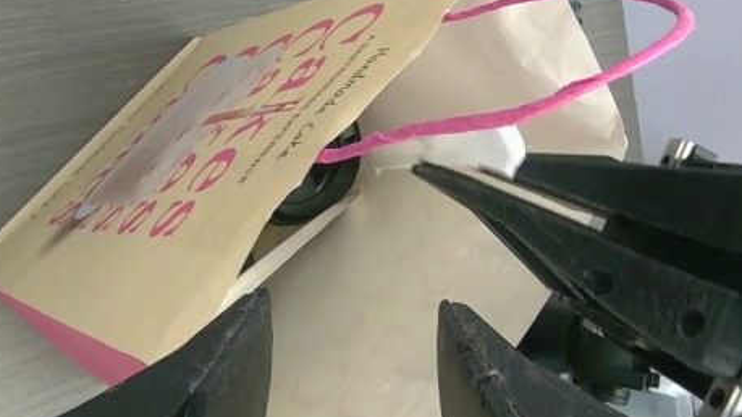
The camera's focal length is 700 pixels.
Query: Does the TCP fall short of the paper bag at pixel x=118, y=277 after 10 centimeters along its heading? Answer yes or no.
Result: No.
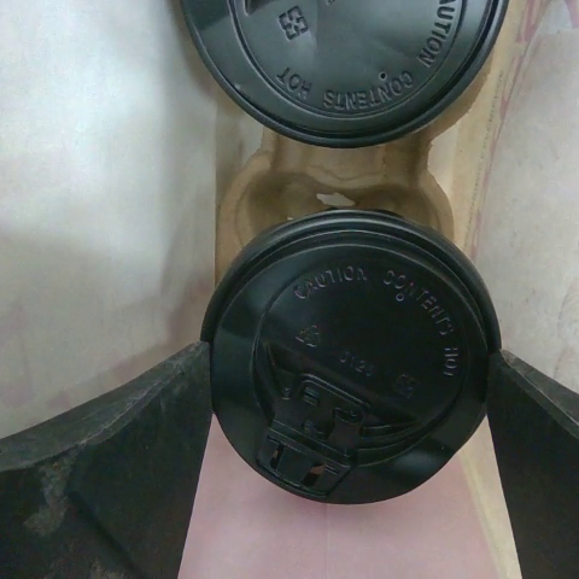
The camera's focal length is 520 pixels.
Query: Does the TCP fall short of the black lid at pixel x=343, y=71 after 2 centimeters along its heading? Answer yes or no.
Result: Yes.
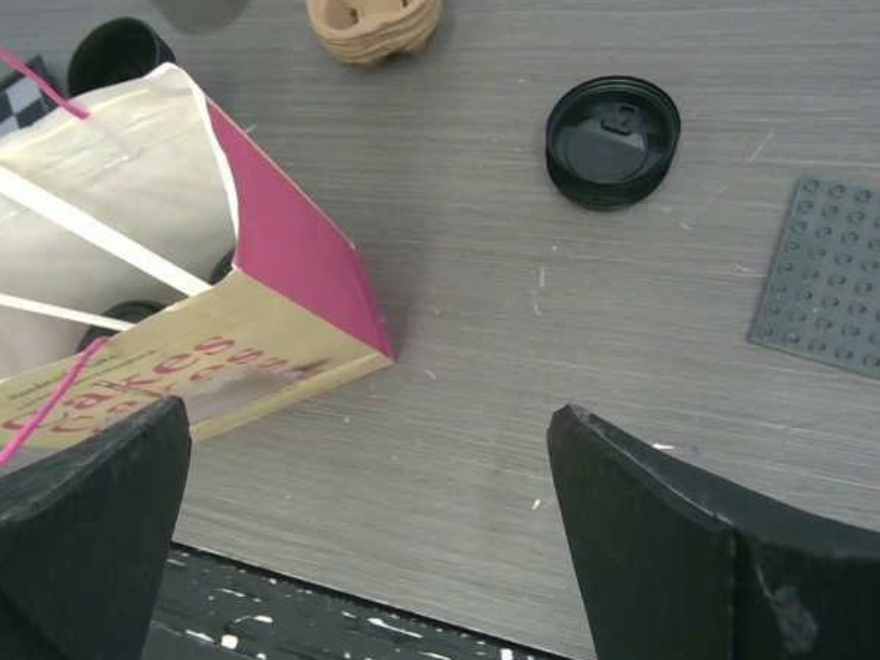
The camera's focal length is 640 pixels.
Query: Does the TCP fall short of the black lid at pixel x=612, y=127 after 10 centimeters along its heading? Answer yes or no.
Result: Yes.
